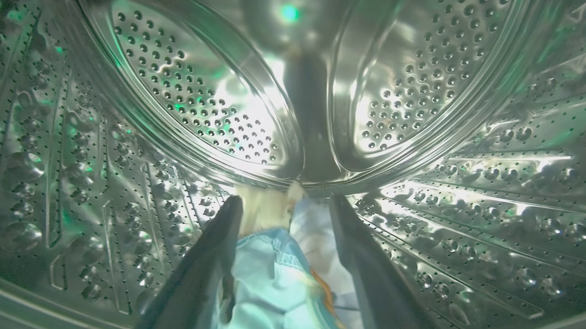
- What's the range from the camera to pixel [78, 220], in centimetres? Round it. Digits only.
= 20
- nearer the camera? pixel [102, 256] or pixel [438, 217]
= pixel [102, 256]
- How far is it from pixel [438, 217] over to pixel [78, 220], in centimetres? Round it. Digits only.
= 34
- Please compare pixel [438, 188] and pixel [492, 251] and say which is nearer to the camera.
= pixel [492, 251]
- In terms of depth, which comes first from the camera: pixel [513, 227] or pixel [468, 201]?
= pixel [513, 227]
